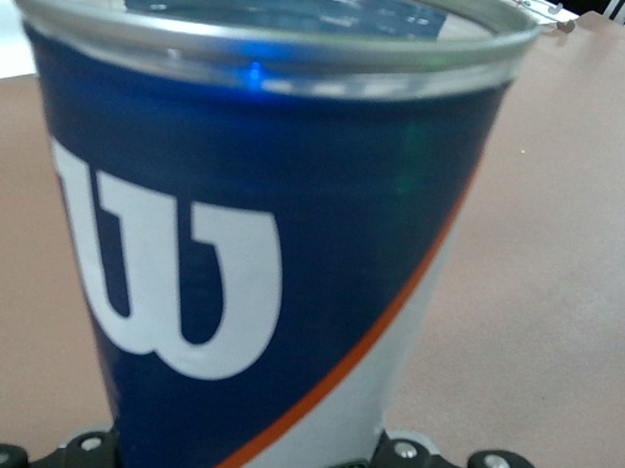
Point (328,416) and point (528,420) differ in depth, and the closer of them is point (328,416).
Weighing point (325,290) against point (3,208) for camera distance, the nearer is point (325,290).
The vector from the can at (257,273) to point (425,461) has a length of 2.9 in.
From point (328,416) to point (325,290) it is 1.2 in.
